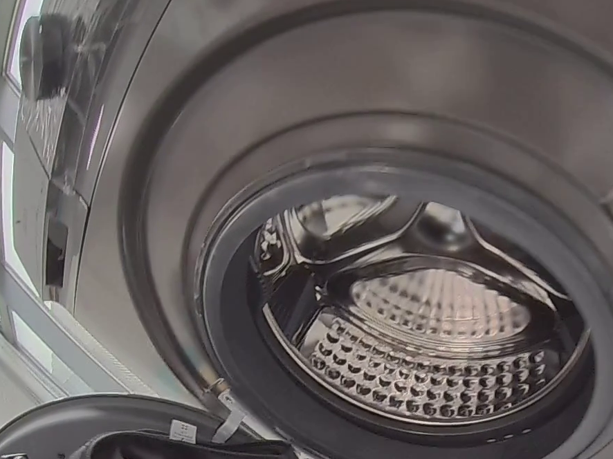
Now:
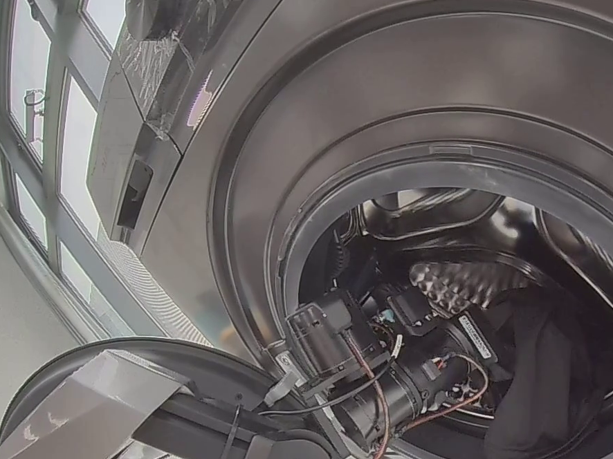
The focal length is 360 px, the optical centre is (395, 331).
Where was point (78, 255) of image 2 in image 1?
[32, 323]
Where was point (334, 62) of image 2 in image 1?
[205, 93]
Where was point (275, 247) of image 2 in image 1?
[189, 285]
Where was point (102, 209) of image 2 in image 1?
[31, 271]
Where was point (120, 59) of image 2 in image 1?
[23, 122]
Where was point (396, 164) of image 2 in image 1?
[278, 183]
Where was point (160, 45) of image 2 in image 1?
[52, 103]
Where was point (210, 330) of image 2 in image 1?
[155, 380]
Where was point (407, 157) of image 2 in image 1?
[286, 174]
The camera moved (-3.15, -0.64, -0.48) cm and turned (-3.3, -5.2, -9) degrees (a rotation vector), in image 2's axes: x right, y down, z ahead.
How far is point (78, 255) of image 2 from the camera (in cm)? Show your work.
Match in image 1: (32, 323)
Lens distortion: too large to triangulate
Depth ≈ 193.4 cm
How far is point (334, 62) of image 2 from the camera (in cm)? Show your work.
Match in image 1: (205, 93)
Lens distortion: too large to triangulate
Depth ≈ 15.3 cm
